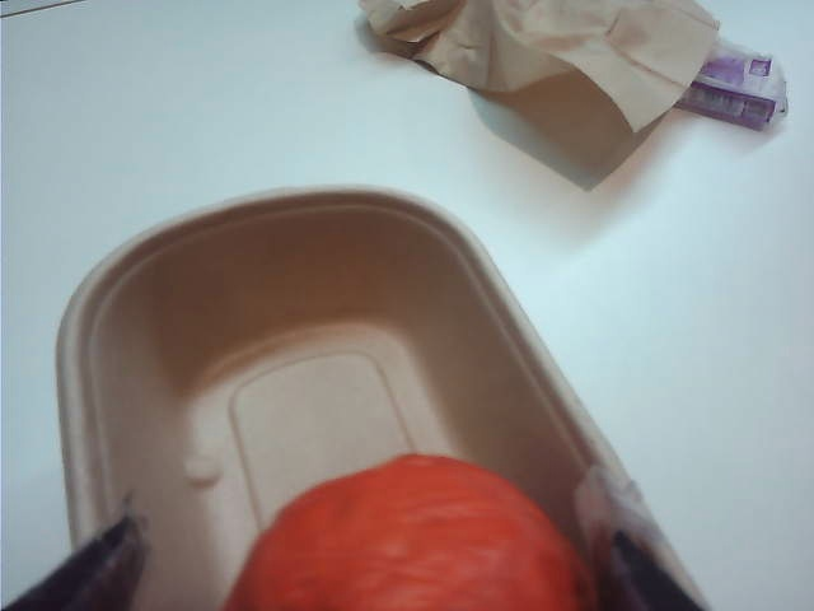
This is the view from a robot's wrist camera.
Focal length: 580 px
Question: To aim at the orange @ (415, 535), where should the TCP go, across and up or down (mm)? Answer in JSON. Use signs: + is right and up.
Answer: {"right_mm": 9, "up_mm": 3}

